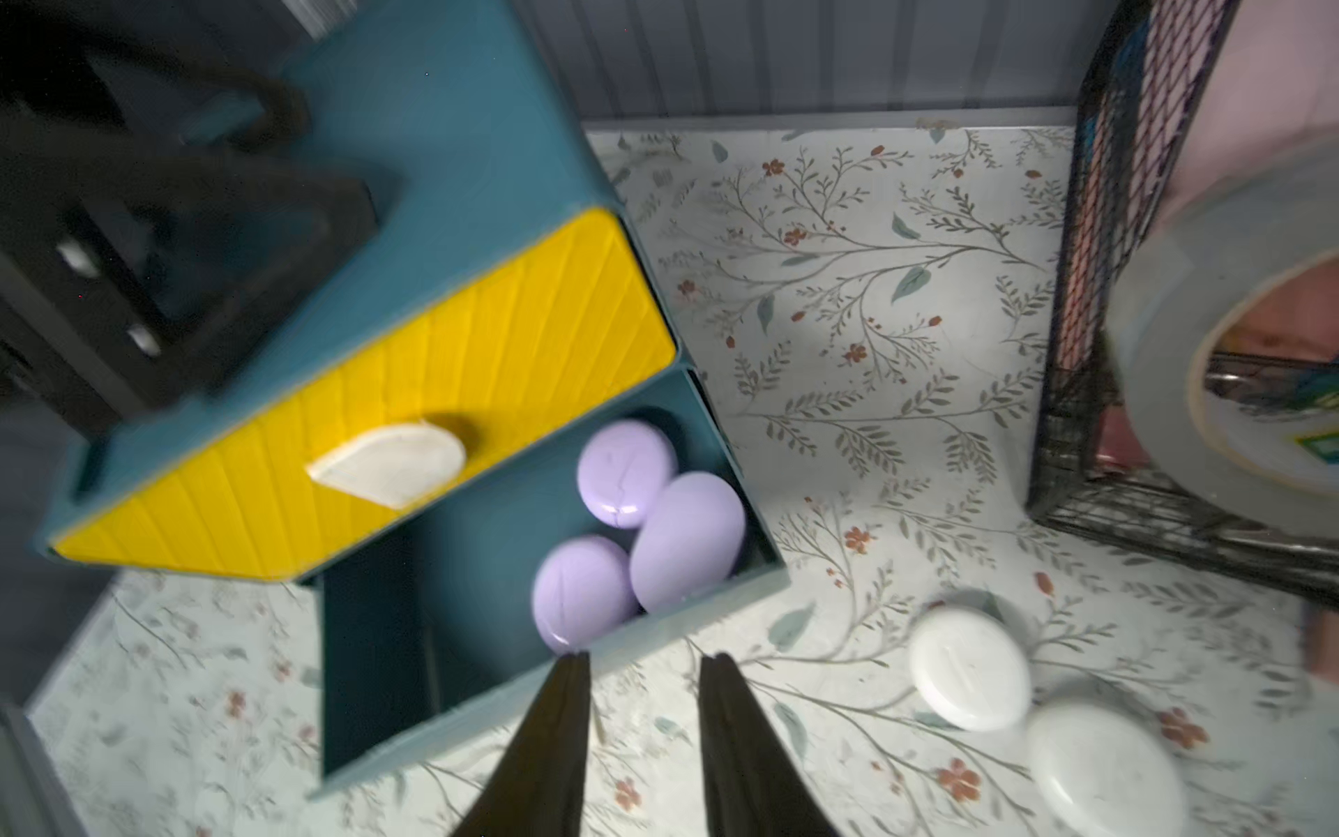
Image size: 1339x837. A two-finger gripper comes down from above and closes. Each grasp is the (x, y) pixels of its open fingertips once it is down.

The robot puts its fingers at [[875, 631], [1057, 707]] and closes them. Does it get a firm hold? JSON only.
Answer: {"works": false, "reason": "blocked"}

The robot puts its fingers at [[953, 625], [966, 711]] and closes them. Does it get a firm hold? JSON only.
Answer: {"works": false, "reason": "too_narrow"}

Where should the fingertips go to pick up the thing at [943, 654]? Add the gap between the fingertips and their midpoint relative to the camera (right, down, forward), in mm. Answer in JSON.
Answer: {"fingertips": [[947, 585], [976, 758]], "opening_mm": 69, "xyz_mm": [150, 115, 225]}

